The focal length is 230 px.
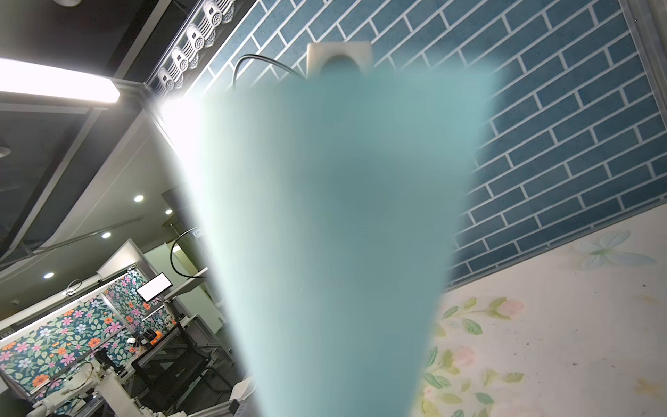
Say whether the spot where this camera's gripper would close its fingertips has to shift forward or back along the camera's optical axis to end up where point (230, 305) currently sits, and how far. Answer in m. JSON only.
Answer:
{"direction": "back", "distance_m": 0.040}

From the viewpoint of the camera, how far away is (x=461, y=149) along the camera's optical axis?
53 millimetres

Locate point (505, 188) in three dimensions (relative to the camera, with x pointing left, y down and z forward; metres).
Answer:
(-0.403, -0.062, 0.560)

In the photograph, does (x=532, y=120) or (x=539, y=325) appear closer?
(x=539, y=325)

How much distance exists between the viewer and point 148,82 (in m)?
0.681

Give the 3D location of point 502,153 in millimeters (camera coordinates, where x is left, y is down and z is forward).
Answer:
(-382, -134, 539)

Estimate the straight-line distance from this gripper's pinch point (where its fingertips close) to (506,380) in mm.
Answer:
412

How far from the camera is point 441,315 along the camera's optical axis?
544mm

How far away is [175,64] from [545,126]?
3.049 feet

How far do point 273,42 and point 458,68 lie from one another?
1.406ft

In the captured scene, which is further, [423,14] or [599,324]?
[423,14]

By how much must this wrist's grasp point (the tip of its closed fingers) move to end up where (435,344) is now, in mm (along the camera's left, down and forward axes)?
(-204, 197, 391)

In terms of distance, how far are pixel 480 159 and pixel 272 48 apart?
0.557 metres

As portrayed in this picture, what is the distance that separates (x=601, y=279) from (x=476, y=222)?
23.7 cm

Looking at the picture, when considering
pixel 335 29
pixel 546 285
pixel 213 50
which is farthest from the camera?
pixel 213 50

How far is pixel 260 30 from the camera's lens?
1.836 ft

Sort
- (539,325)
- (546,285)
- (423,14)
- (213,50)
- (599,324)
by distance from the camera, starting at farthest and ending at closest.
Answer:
(213,50) > (423,14) > (546,285) > (539,325) > (599,324)

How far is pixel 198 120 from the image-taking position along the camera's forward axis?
0.047 meters

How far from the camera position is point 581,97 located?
0.481 m

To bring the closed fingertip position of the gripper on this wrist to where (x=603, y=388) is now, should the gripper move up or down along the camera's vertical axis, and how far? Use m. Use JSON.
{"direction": "down", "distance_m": 0.149}

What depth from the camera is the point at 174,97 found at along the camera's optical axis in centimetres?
67.7

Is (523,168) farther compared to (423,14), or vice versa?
(523,168)

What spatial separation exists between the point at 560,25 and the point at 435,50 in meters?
0.229

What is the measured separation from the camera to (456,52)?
1.630ft

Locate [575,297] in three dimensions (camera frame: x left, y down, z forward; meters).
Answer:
(-0.409, 0.129, 0.400)

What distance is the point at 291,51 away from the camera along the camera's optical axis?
0.559 m

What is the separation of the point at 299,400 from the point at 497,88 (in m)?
0.643
